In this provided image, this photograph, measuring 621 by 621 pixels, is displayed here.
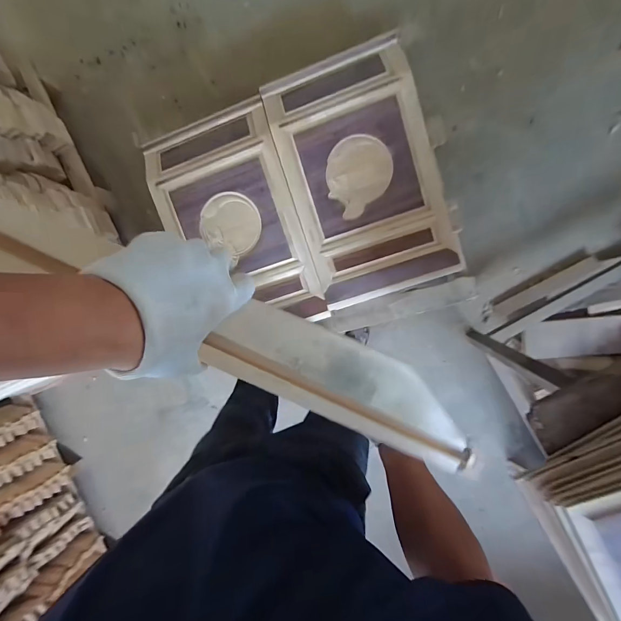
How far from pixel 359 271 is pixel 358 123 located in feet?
1.414

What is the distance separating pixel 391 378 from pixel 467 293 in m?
0.942

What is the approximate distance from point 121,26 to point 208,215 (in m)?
0.951

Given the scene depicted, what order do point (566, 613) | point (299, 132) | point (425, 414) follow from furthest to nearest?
point (566, 613) → point (299, 132) → point (425, 414)

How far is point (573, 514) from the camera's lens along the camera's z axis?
18.81 inches

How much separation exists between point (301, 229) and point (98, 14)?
3.990 ft

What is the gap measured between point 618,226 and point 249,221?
124.6 centimetres

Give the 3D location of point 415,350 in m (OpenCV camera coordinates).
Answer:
(0.412, 0.158, 1.305)

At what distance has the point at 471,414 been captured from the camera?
1338 mm

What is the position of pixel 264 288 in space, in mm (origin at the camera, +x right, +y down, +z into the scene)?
(-143, -69, 1044)

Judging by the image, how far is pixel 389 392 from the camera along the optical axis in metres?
0.338

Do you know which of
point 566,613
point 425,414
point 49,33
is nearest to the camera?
point 425,414

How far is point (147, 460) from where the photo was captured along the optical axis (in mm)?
1499

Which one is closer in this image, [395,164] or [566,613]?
[395,164]

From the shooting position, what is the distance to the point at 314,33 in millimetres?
1264

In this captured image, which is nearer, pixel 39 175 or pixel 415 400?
pixel 415 400

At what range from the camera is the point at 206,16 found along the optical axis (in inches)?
49.71

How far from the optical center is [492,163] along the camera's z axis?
1287 mm

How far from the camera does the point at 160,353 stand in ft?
0.731

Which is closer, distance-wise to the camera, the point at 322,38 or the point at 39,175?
the point at 39,175

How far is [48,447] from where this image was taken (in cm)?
139.0

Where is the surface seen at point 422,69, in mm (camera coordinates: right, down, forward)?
(414, -890, 1231)

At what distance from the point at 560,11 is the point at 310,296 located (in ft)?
4.491
